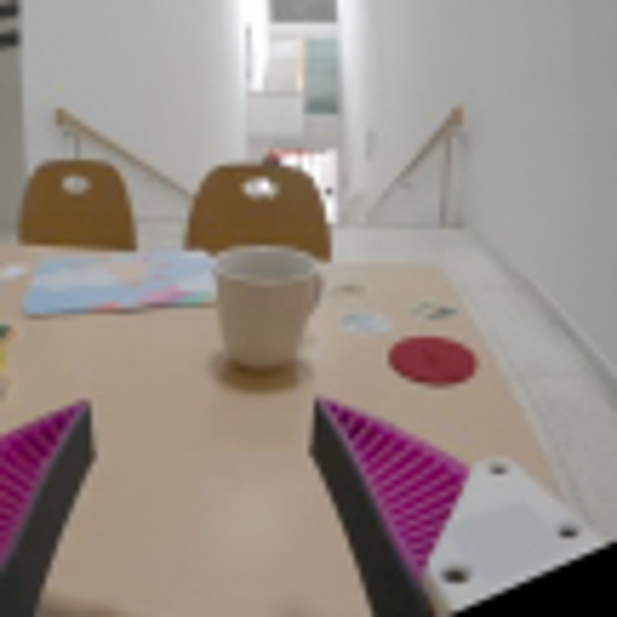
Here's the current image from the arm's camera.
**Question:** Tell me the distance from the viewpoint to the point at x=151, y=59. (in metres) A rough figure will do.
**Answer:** Roughly 4.39 m from the viewpoint.

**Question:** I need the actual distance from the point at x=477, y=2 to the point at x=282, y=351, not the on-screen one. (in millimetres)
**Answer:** Best guess: 3909 mm.

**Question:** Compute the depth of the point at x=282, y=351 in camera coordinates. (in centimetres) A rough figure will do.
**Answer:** About 44 cm from the camera.

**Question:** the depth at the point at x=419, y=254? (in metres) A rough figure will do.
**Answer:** The point at x=419, y=254 sits about 4.15 m away.

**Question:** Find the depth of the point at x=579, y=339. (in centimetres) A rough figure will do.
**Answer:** The depth is 249 cm.

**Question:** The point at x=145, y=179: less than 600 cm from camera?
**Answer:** Yes

